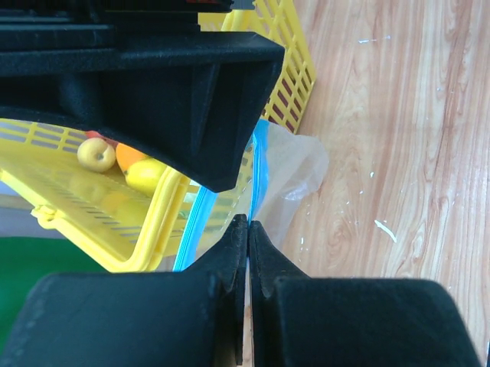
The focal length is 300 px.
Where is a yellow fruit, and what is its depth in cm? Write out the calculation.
Pixel: (96, 154)
Opposite edges: (83, 142), (109, 168)
Apparent size = sqrt((109 - 83)^2 + (168 - 142)^2) = 37 px
True size: about 6.2 cm
Distance = focal length * true size / apparent size = 300 * 6.2 / 37 = 50.3 cm
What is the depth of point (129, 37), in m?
0.082
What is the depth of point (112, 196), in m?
0.404
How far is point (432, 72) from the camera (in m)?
0.365
